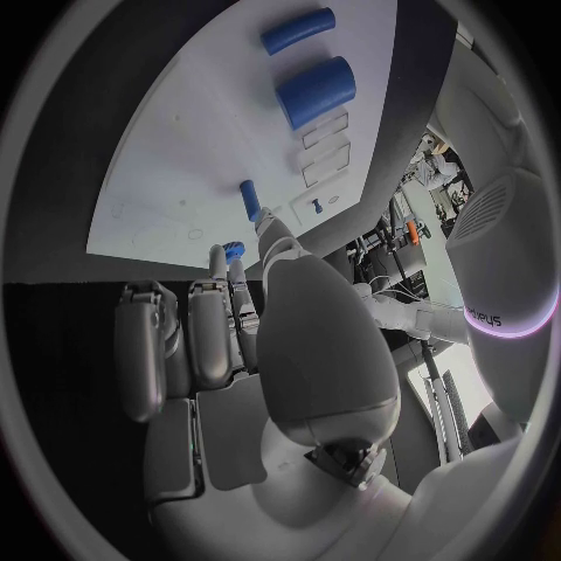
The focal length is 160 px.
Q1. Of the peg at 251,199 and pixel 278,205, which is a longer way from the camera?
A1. pixel 278,205

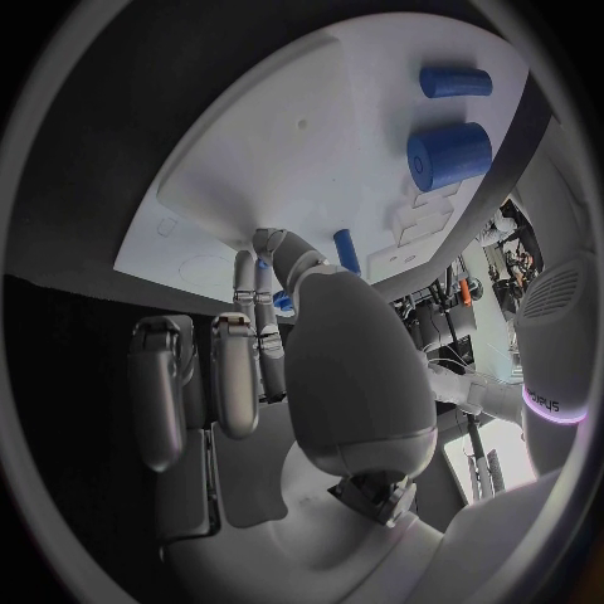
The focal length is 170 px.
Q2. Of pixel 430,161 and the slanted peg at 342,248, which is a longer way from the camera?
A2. slanted peg at 342,248

